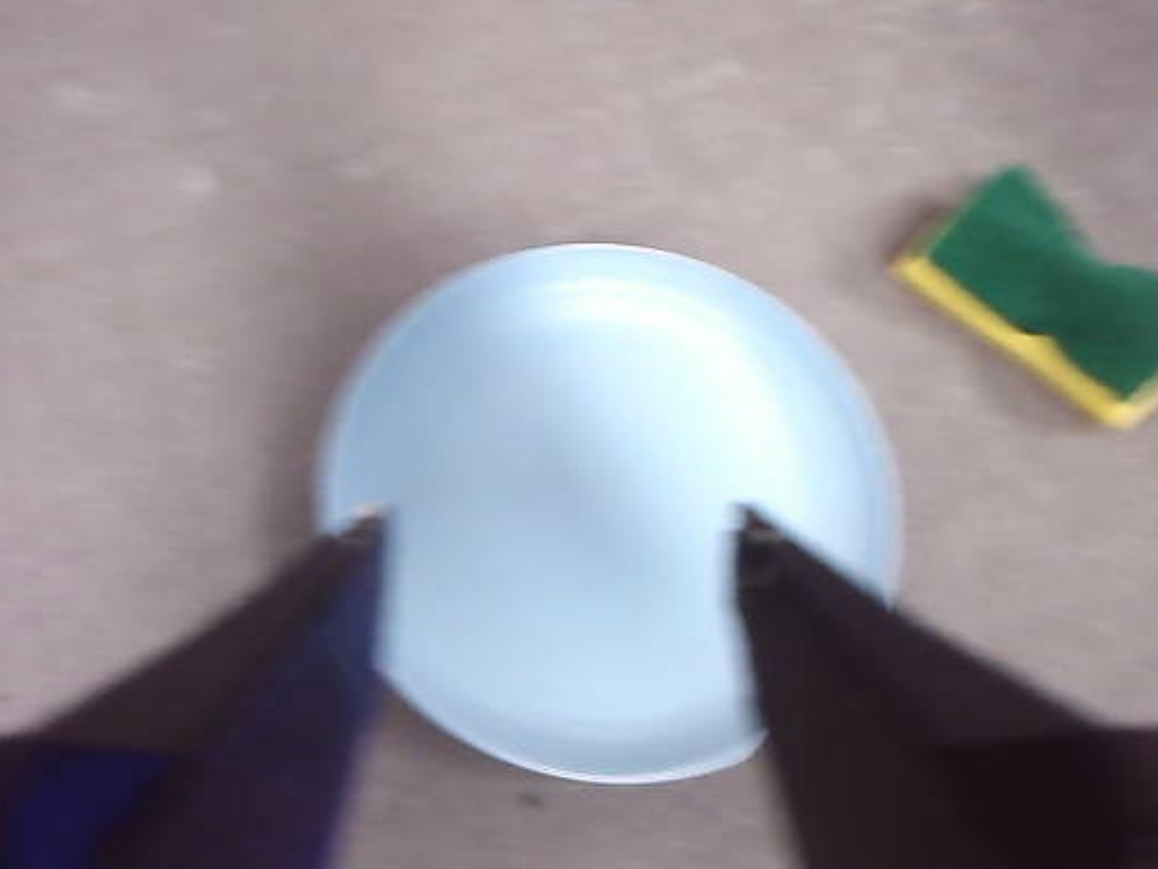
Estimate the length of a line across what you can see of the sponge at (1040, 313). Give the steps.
Physical size: about 5.5 cm
Endpoints: (1010, 359), (1088, 241)
Apparent size = sqrt((1088 - 1010)^2 + (359 - 241)^2) = 141 px
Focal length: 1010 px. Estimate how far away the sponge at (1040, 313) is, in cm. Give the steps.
Distance from the camera = focal length * physical size / apparent size = 1010 * 5.5 / 141 = 39.4 cm
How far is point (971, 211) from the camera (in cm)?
41.3
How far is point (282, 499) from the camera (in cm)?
38.4
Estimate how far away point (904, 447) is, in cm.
40.2
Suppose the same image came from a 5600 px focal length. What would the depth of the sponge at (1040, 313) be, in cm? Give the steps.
Distance from the camera = focal length * physical size / apparent size = 5600 * 5.5 / 141 = 218.4 cm
